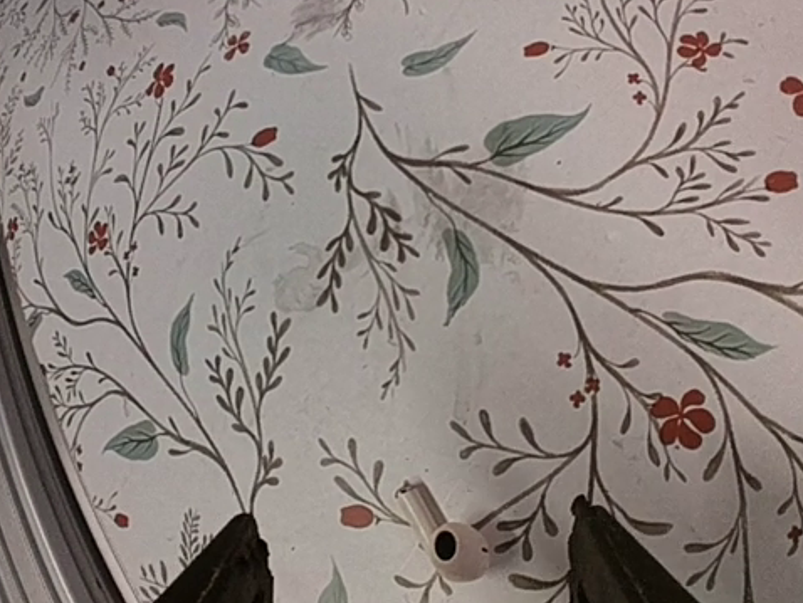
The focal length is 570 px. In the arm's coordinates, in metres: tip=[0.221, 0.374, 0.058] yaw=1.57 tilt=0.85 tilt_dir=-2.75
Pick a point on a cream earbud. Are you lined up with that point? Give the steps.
Cream earbud: at (459, 551)
Going straight down, the gripper lands at: (495, 505)
Offset right in the image ≈ -0.006 m
Offset up in the image ≈ -0.010 m
Image right, in the arm's axes = (cos(yaw), sin(yaw)) = (cos(1.57), sin(1.57)) = (0.001, 1.000)
Image up, in the arm's axes = (-sin(yaw), cos(yaw)) = (-1.000, 0.001)
Move = offset right × image right + offset up × image up = -0.006 × (0.001, 1.000) + (-0.010) × (-1.000, 0.001) = (0.010, -0.006) m
New position = tip + move = (0.221, 0.374) + (0.010, -0.006) = (0.231, 0.368) m
Length of the move = √(0.010² + (-0.006)²) = 0.012 m
Lined up (within 0.02 m)? 0.012 < 0.02, so yes
